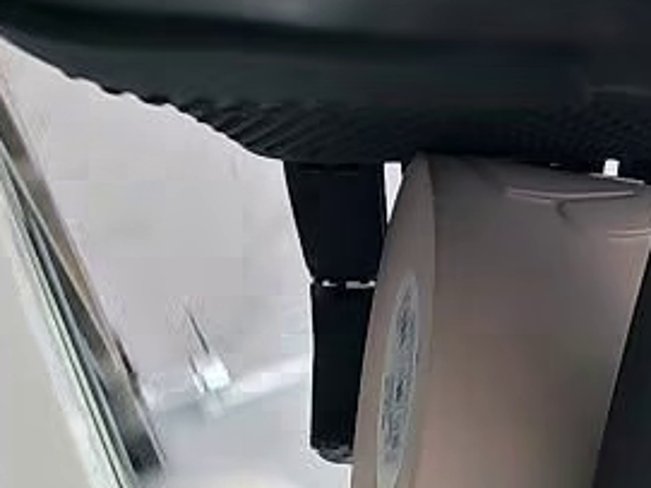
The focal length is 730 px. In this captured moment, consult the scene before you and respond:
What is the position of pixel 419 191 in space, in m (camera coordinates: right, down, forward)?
(0.012, -0.007, 0.096)

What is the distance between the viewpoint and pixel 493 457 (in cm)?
7.8

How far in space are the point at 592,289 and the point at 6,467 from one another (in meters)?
0.319

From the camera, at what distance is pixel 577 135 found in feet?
0.275

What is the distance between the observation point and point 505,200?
9.0 cm

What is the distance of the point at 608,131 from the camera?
0.269ft

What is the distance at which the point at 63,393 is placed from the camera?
360 mm

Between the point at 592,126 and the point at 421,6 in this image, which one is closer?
the point at 421,6

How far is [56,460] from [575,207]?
1.001ft

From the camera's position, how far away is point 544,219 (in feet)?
0.289

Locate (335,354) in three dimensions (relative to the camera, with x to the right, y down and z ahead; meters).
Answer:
(0.002, 0.021, 0.144)

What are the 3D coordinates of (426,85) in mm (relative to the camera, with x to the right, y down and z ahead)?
(9, -13, 62)

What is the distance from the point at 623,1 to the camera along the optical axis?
50mm

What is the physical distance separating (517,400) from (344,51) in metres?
0.043

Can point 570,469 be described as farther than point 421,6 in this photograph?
Yes

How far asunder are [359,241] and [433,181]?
0.042 metres

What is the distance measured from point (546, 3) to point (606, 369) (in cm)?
4.2

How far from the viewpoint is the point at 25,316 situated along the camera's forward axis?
1.265ft

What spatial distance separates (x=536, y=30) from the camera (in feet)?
0.176

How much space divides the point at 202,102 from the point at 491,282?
0.118 ft
